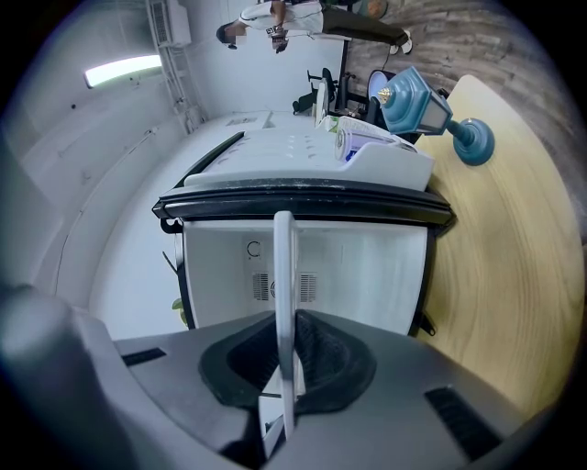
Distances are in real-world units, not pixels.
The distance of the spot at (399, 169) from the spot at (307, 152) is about 169 millimetres.
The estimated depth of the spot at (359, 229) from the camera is 187 millimetres.
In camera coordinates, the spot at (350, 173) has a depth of 149 millimetres.
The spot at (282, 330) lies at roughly 86 millimetres from the camera.
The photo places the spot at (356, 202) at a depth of 143 millimetres.
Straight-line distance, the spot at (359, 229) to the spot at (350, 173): 78 millimetres.
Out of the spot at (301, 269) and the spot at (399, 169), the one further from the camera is the spot at (301, 269).
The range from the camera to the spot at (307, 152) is 241 millimetres.
